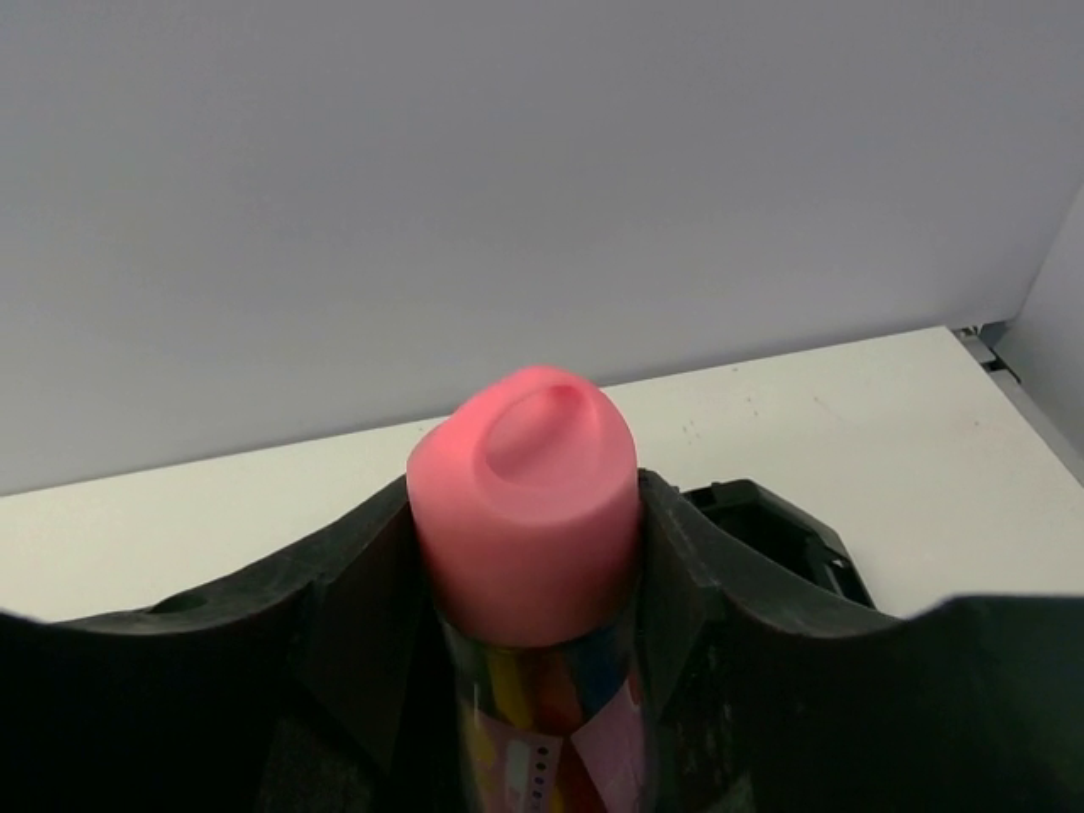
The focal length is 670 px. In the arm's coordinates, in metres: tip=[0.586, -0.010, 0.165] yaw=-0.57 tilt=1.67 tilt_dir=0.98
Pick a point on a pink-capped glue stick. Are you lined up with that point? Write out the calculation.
Pink-capped glue stick: at (520, 483)
Where the gripper would land if lowered vertically: (595, 728)
Offset right in the image ≈ 0.004 m
Offset up in the image ≈ -0.023 m (measured in the arm's xy plane; from this camera angle, the point appears above the landing spot)
Image right, in the arm's axes = (cos(yaw), sin(yaw)) = (cos(-0.57), sin(-0.57)) = (0.842, -0.540)
Image up, in the arm's axes = (-sin(yaw), cos(yaw)) = (0.540, 0.842)
Move = offset right × image right + offset up × image up = 0.004 × (0.842, -0.540) + (-0.023) × (0.540, 0.842) = (-0.009, -0.022) m
Goal = tip + move = (0.586, -0.010) + (-0.009, -0.022) = (0.577, -0.032) m
Length of the move = √((-0.009)² + (-0.022)²) = 0.024 m
Lined up (within 0.02 m)? 0.024 ≥ 0.02, so no
